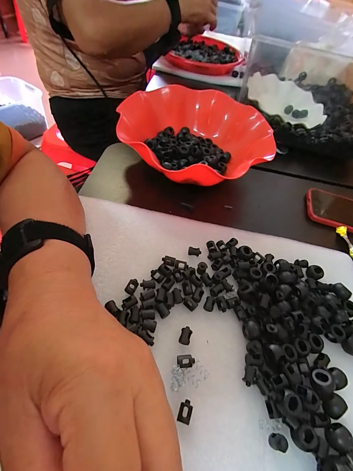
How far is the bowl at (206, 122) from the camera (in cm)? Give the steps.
Edge pixels: (116, 127), (276, 146)
True size ≈ 25.0 cm
Size in the image = √((276 − 116)² + (146 − 127)²) = 161 px
Focal length ≈ 230 px
Distance = focal length × true size ÷ size in the image = 230 × 25.0 ÷ 161 = 35.7 cm
